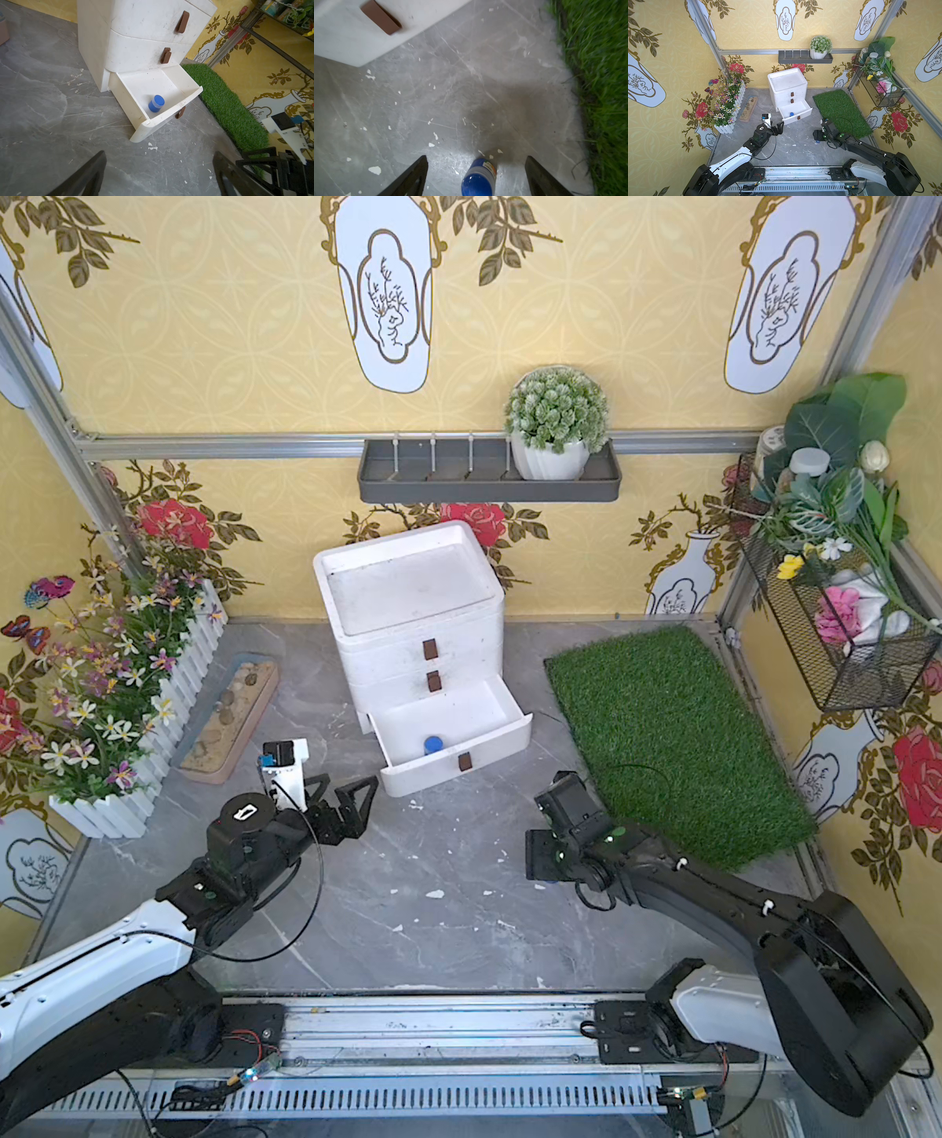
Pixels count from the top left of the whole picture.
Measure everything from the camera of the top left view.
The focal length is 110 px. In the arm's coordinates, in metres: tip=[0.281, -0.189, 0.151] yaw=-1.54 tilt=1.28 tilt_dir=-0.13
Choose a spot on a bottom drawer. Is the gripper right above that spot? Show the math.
Bottom drawer: at (149, 126)
Where the gripper would land: (118, 182)
Offset right in the picture ≈ 0.019 m
Offset up in the picture ≈ 0.063 m
Picture right, in the arm's axes = (cos(yaw), sin(yaw)) = (cos(-1.54), sin(-1.54)) = (0.031, -1.000)
Picture up, in the arm's axes = (-sin(yaw), cos(yaw)) = (1.000, 0.031)
Move = offset right × picture right + offset up × picture up = 0.019 × (0.031, -1.000) + 0.063 × (1.000, 0.031) = (0.064, -0.017) m
Goal = tip + move = (0.281, -0.189) + (0.064, -0.017) = (0.345, -0.206) m
Length of the move = √(0.064² + (-0.017)²) = 0.066 m
Lined up (within 0.02 m)? 0.066 ≥ 0.02, so no
